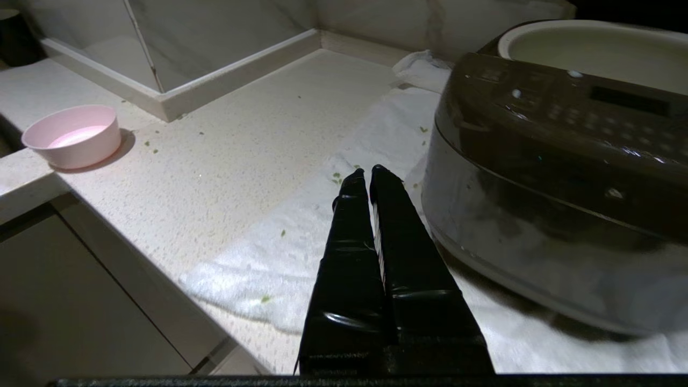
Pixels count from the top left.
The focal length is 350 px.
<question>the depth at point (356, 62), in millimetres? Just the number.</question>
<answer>747</answer>
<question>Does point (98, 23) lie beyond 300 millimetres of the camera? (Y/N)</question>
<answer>Y</answer>
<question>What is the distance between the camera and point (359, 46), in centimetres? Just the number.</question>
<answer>77.3</answer>
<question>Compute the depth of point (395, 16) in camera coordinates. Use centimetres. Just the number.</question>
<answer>70.2</answer>
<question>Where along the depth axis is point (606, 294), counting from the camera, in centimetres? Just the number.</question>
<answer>23.5</answer>
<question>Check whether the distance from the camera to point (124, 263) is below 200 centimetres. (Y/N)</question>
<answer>Y</answer>
